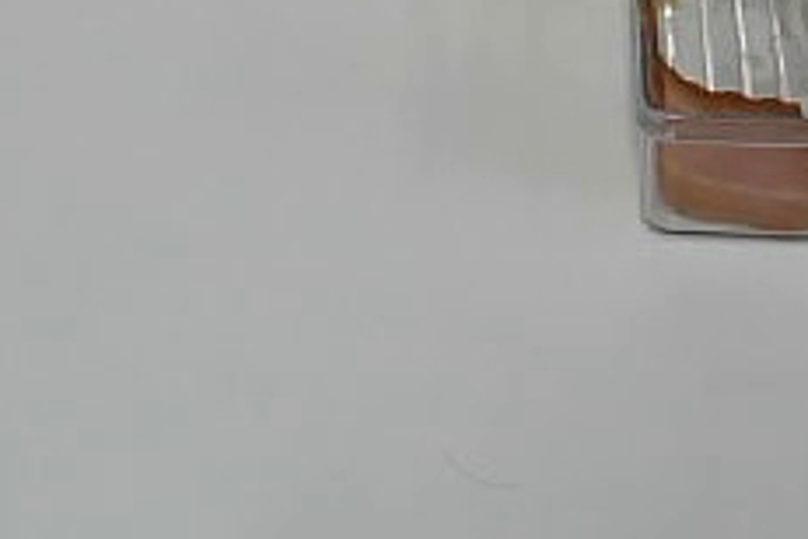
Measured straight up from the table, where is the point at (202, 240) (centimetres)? 0
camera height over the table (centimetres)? 35
